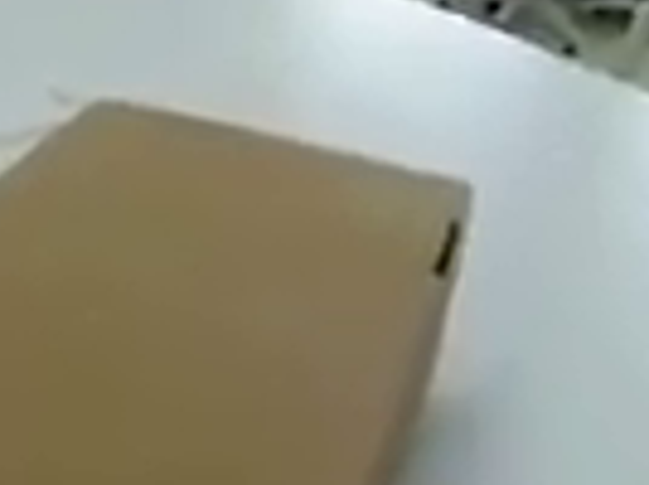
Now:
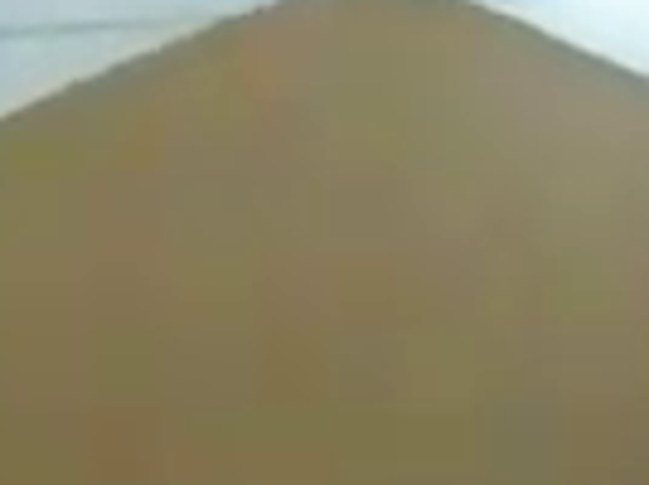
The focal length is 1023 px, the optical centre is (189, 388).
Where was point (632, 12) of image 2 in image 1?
[375, 62]
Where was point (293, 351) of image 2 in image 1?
[70, 452]
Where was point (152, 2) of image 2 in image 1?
out of view
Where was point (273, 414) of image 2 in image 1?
out of view
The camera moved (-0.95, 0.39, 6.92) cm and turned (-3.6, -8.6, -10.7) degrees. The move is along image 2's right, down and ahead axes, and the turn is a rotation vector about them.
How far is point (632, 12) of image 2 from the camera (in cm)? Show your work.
Match in image 1: (375, 62)
Lens distortion: too large to triangulate
Depth by eye ≈ 64.6 cm
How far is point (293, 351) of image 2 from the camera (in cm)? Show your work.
Match in image 1: (70, 452)
Lens distortion: small
Without the rotation = (70, 452) rotated by (3.6, 8.6, 10.7) degrees = (220, 379)
Parallax in x = 220 - 293 = -73 px
Pixels from centre = 220 - 189 = 31 px
Depth = (focal length × move right - pixels from centre × move ahead) / parallax = (1023 × (-0.95) - 31 × 6.92) / (-73) = (-971.85 - 214.52) / (-73) = -1186.37 / (-73) = 16.3 cm
